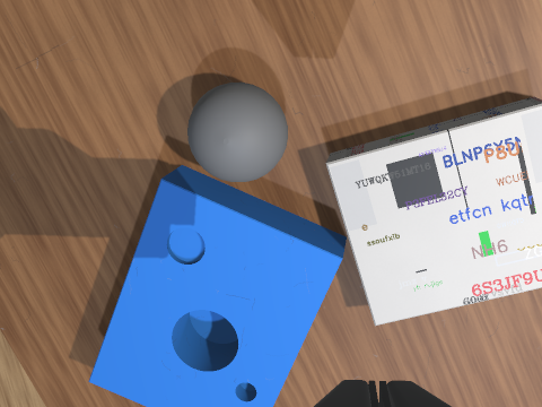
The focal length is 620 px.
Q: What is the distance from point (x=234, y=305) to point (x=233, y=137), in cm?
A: 8.0
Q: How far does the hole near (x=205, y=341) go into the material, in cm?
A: 2.7
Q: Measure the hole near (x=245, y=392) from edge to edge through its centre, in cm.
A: 1.0
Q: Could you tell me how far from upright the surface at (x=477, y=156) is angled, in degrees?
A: 90
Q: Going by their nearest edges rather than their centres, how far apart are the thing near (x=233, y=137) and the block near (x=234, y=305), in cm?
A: 0.9
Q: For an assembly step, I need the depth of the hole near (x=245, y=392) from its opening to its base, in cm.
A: 0.9
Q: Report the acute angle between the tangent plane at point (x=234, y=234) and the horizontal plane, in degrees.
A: 0
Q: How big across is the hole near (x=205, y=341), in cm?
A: 3.2
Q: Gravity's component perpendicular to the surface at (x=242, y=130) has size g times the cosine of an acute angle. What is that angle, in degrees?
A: 21
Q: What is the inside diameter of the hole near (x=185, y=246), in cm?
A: 1.7
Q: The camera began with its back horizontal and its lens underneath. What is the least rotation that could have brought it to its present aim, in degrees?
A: 19
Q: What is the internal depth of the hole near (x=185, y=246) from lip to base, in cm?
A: 0.3
